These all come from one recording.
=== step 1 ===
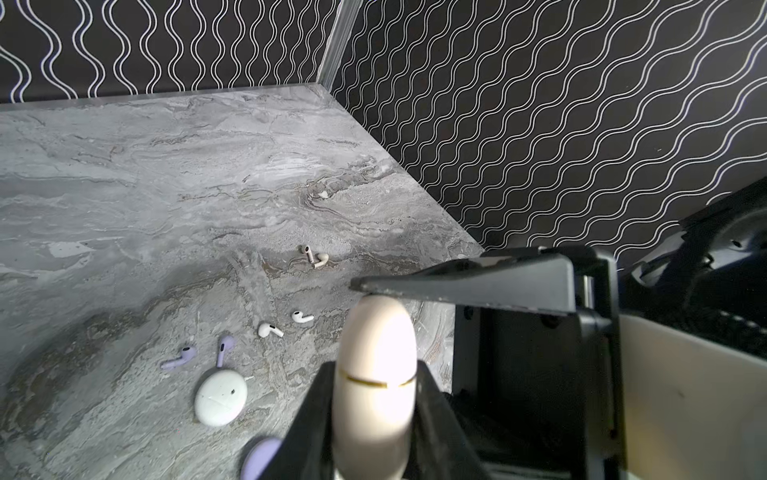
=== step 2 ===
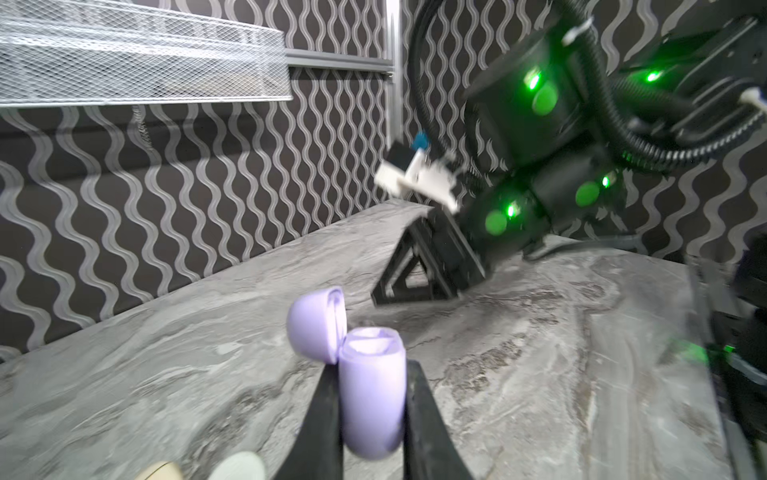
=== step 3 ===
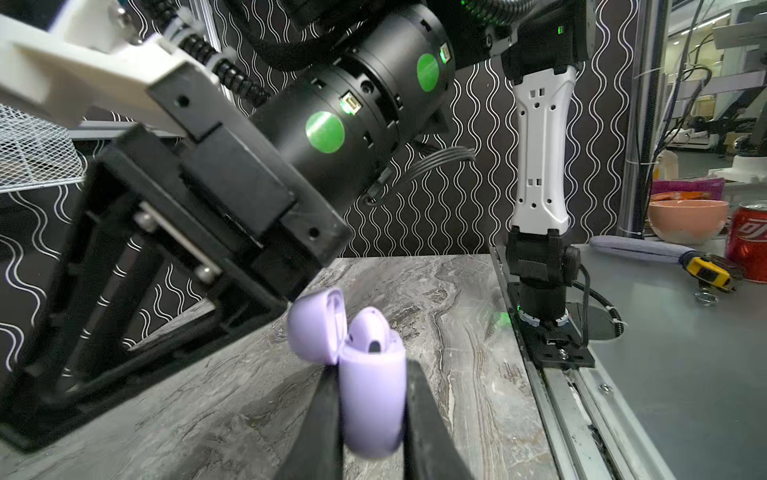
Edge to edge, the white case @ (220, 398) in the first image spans 49mm.
